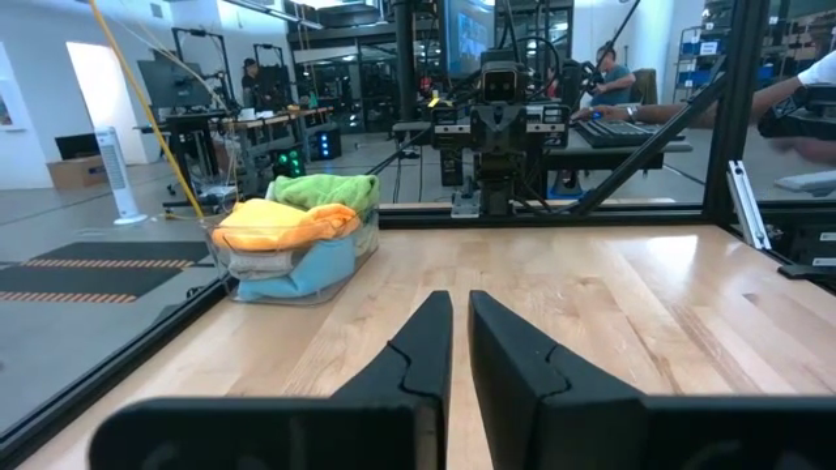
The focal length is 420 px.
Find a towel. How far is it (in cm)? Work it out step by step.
Location: (308, 191)
Opposite edges: (274, 191), (379, 195)
Size in pixels = sqrt((379 - 274)**2 + (195 - 191)**2) = 105 px
Real size ~ 15.6 cm
Distance = focal length * real size / size in pixels = 420 * 15.6 / 105 = 62.4 cm
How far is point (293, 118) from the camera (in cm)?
477.1
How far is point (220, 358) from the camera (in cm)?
42.9
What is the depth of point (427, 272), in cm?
59.6
